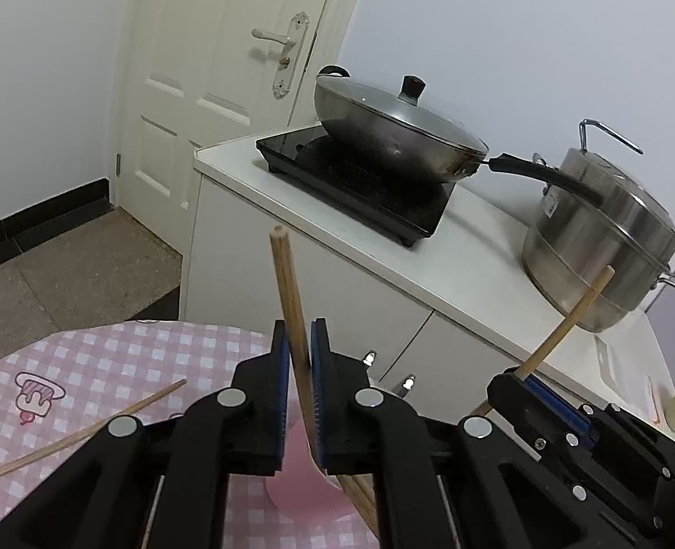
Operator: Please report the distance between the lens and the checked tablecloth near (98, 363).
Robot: 26 centimeters
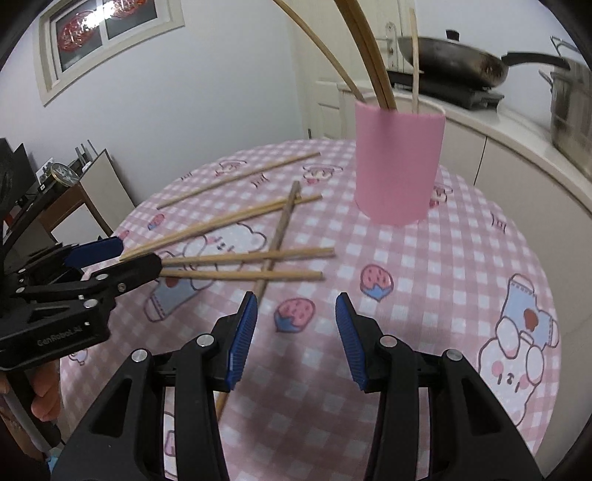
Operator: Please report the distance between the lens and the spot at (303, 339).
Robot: 14 centimeters
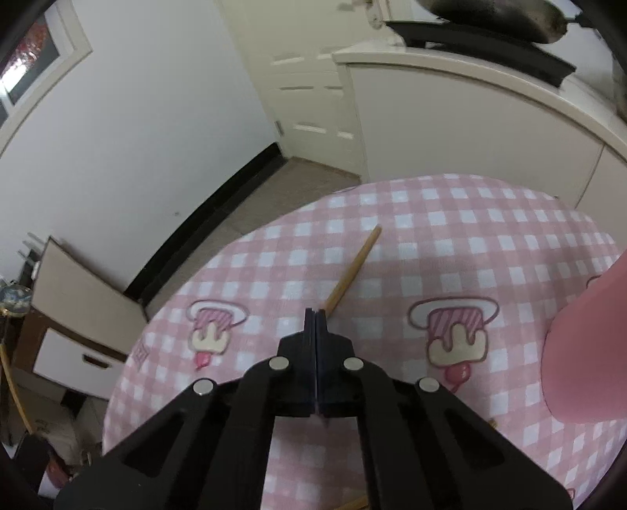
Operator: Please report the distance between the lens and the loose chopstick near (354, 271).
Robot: 15 centimeters
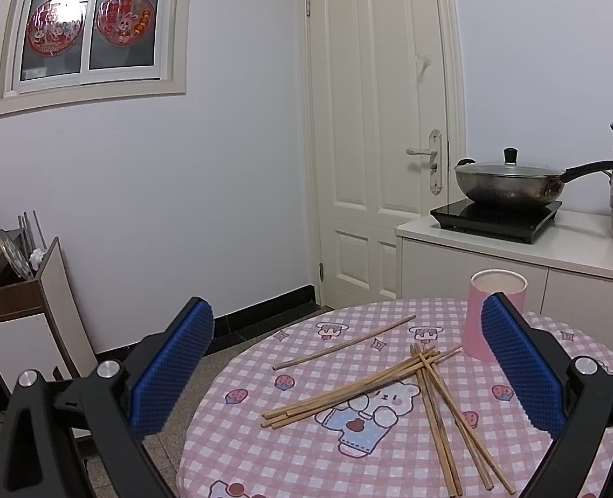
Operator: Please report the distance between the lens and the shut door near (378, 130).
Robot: 140 centimeters
